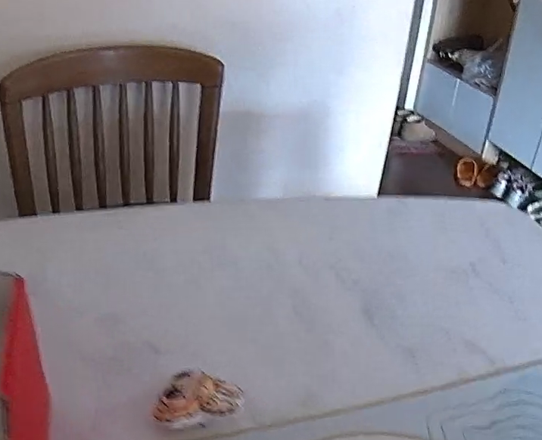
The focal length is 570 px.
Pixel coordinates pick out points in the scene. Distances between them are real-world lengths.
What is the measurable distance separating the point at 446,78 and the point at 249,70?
2.030 m

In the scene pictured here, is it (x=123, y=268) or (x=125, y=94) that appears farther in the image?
(x=125, y=94)

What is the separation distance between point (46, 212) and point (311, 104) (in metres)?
0.683

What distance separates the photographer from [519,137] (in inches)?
100.68

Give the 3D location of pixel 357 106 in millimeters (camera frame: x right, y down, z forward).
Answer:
(227, -301, 1456)

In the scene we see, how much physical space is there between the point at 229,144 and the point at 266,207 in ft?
2.515

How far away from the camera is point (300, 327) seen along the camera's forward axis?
18.26 inches

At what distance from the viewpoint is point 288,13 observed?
4.106ft

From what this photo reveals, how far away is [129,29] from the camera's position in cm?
113.3

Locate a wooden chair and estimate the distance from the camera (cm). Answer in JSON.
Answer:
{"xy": [113, 126], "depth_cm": 116.8}

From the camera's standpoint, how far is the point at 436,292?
1.750ft

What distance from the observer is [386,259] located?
0.571m

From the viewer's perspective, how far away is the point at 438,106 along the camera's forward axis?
3.090 meters

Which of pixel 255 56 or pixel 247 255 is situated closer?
pixel 247 255

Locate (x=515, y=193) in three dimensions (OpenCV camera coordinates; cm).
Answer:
(116.9, -15.9, 254.2)

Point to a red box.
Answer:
(23, 376)

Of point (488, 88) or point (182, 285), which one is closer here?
point (182, 285)

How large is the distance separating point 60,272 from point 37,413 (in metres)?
0.207

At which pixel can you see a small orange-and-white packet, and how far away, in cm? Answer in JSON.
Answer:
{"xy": [197, 402], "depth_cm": 34.0}

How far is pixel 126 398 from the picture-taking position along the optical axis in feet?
1.225
